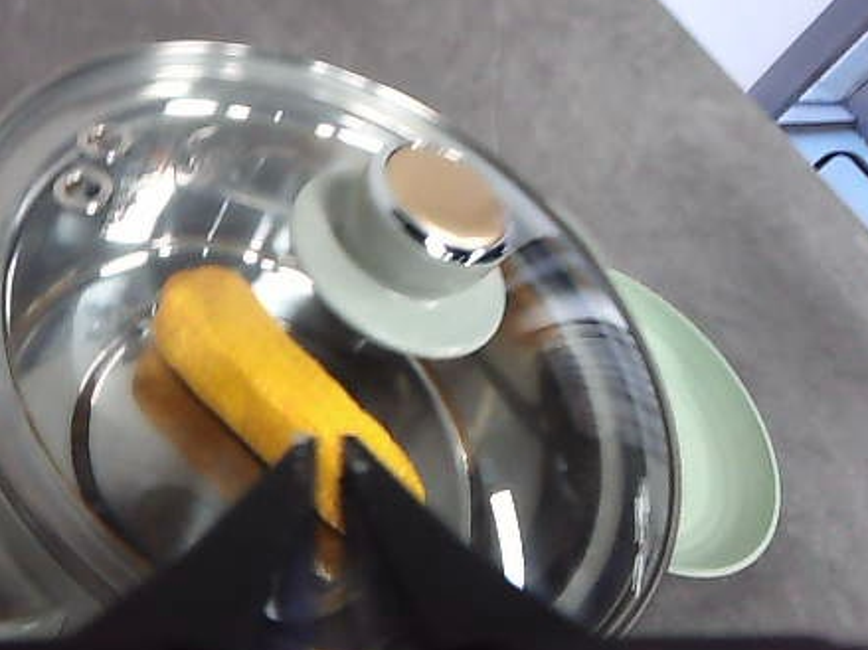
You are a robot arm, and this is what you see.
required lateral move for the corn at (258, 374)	Left.
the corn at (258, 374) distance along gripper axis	189 mm.
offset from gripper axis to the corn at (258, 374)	Left 27 mm / down 74 mm.
